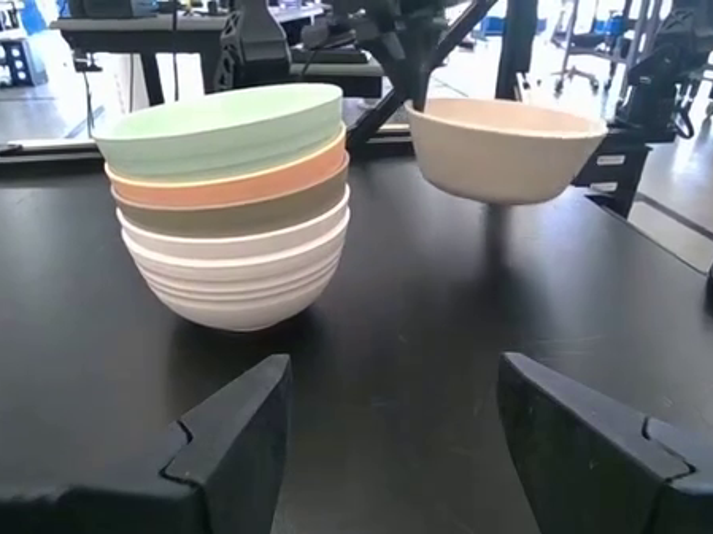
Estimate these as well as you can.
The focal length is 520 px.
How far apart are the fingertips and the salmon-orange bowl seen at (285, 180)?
Close to 203 mm.
